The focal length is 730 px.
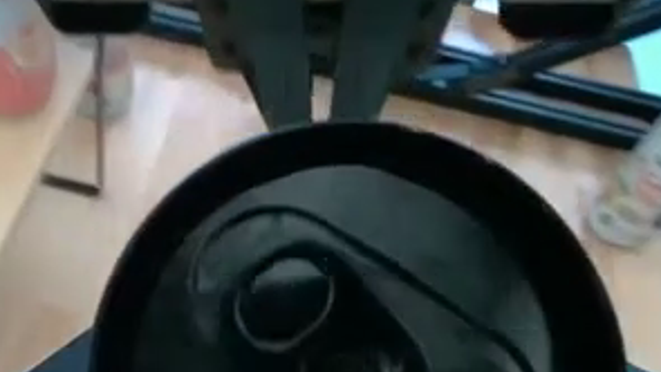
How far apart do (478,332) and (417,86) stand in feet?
2.156

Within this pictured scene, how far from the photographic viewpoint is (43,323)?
1.594ft

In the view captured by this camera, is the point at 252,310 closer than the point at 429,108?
Yes

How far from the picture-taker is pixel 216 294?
8.3 cm

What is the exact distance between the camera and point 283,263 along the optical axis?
0.084 metres

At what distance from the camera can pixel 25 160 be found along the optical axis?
1.289 ft

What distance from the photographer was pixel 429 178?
3.58 inches

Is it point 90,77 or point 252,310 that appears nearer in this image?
point 252,310

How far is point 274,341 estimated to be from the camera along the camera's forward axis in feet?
0.267

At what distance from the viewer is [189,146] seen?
0.627 m

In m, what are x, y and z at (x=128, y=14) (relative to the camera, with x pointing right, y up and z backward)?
(-0.065, 0.055, -0.227)

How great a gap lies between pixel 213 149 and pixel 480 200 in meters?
0.557

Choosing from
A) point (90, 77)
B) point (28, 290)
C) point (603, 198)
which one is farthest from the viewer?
point (603, 198)

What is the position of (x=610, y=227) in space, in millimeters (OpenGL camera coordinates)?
(239, -37, -667)

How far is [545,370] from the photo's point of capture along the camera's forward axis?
85mm

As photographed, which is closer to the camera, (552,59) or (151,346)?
(151,346)

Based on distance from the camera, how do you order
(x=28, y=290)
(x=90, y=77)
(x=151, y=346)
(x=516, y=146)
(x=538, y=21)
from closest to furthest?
(x=151, y=346) → (x=538, y=21) → (x=90, y=77) → (x=28, y=290) → (x=516, y=146)

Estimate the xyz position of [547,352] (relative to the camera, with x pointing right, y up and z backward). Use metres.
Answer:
(0.024, -0.019, -0.084)

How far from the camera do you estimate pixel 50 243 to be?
0.529 metres

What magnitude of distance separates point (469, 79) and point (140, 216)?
0.347 metres

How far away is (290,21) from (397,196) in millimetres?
131

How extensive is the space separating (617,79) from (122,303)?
830mm

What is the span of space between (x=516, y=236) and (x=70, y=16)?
17.7 centimetres
